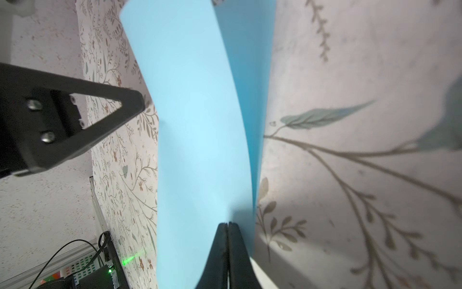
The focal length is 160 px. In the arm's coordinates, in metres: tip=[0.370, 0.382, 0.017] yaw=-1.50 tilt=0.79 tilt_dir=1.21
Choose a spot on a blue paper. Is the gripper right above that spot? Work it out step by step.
Blue paper: pixel (210, 136)
Going straight down, the gripper lands at: (232, 228)
Offset right in the picture ≈ -0.013 m
Offset up in the picture ≈ 0.052 m
Picture right, in the arm's axes = (cos(yaw), sin(yaw)) = (cos(-1.50), sin(-1.50)) = (0.071, -0.997)
Picture up, in the arm's axes = (-sin(yaw), cos(yaw)) = (0.997, 0.071)
Move = offset right × picture right + offset up × picture up = -0.013 × (0.071, -0.997) + 0.052 × (0.997, 0.071) = (0.051, 0.017) m
New position = tip + move = (0.370, 0.382) + (0.051, 0.017) = (0.421, 0.399) m
Distance to move = √(0.051² + 0.017²) = 0.054 m
Lined up (within 0.02 m)? 0.054 ≥ 0.02, so no
